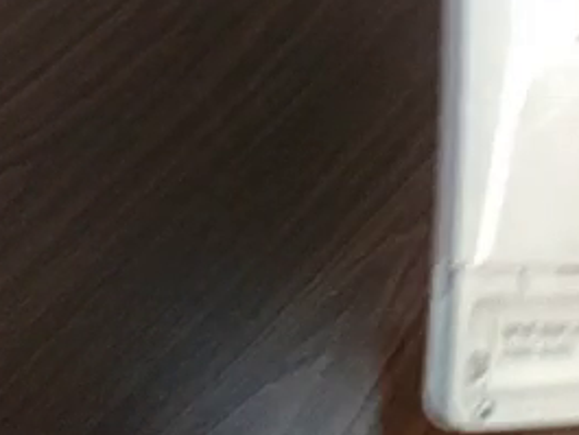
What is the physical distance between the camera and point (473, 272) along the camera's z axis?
141 millimetres

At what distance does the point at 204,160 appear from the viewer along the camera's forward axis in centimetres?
37.8

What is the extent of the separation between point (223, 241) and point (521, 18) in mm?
237

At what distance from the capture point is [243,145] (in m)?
0.381

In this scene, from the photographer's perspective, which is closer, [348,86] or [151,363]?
[151,363]

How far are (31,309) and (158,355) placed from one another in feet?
0.222

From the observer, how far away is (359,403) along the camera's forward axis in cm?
31.4

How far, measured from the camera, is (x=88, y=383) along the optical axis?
32.0 cm

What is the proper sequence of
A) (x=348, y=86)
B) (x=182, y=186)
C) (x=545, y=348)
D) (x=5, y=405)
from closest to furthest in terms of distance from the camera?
(x=545, y=348)
(x=5, y=405)
(x=182, y=186)
(x=348, y=86)

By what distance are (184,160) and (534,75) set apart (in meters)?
0.263

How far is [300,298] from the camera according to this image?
33.9 centimetres

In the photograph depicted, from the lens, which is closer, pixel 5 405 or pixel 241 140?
pixel 5 405

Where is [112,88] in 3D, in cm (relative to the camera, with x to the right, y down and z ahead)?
(-10.0, -7.2, 40.4)

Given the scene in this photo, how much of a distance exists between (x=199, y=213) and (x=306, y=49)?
12.0cm

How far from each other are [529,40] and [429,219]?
8.86 inches

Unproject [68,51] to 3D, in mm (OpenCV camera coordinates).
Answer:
(-133, -98, 419)

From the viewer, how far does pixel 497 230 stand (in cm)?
13.9

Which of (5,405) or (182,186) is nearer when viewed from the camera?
(5,405)

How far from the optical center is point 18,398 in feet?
1.039

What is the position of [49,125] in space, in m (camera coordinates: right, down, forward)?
(-0.134, -0.050, 0.392)

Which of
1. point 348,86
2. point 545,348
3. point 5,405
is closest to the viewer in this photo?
point 545,348

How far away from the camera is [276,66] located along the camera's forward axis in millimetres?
408

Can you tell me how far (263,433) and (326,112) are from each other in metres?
0.174
